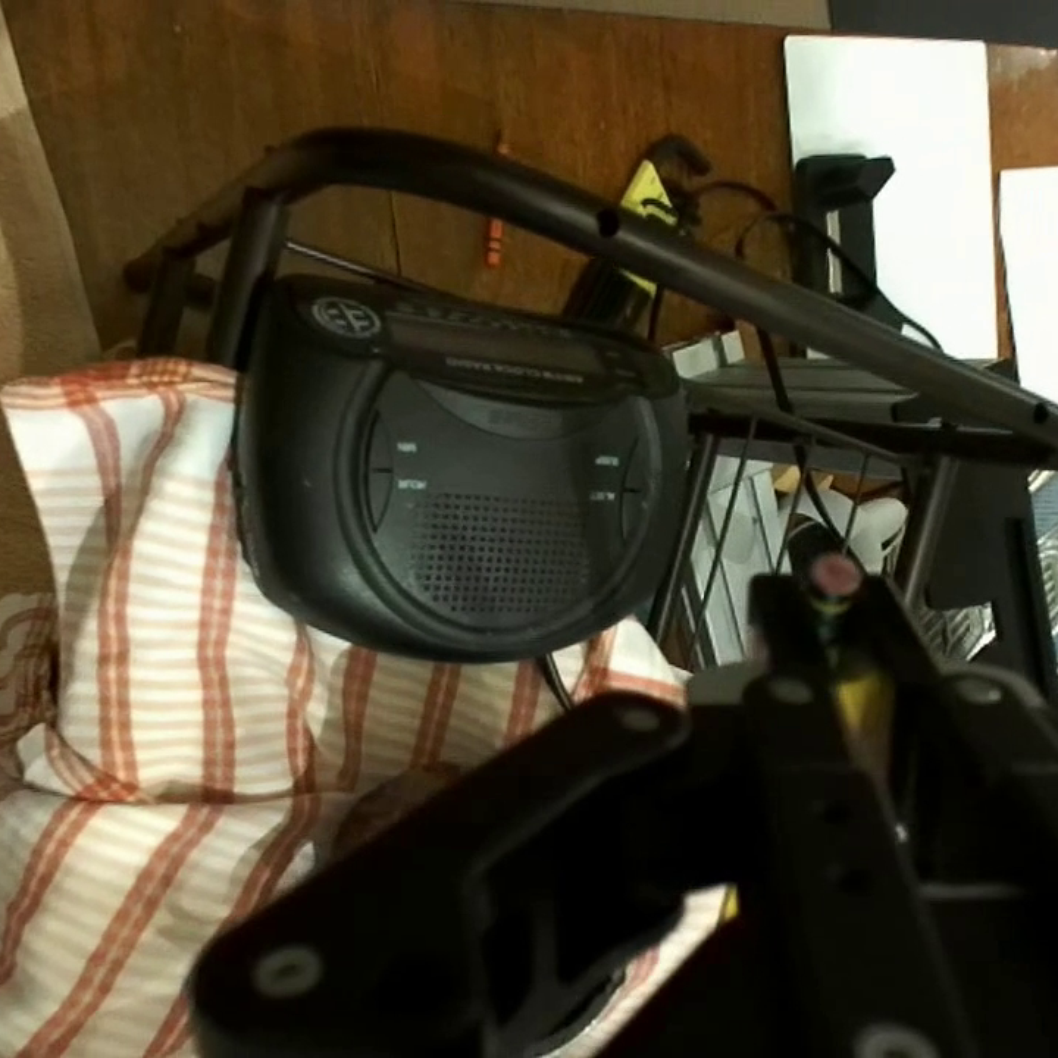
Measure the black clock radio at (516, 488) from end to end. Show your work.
Actual size ≈ 13.6 cm
Opposite edges: (235, 447), (680, 512)
Size in the image = sqrt((680 - 235)^2 + (512 - 447)^2) = 450 px
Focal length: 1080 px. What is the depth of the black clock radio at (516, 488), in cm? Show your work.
Depth = focal length * actual size / size in the image = 1080 * 13.6 / 450 = 32.6 cm
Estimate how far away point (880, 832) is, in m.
0.095
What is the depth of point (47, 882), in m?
0.302
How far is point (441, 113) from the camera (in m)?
0.656
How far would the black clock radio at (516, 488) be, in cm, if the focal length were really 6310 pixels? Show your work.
Depth = focal length * actual size / size in the image = 6310 * 13.6 / 450 = 190.7 cm
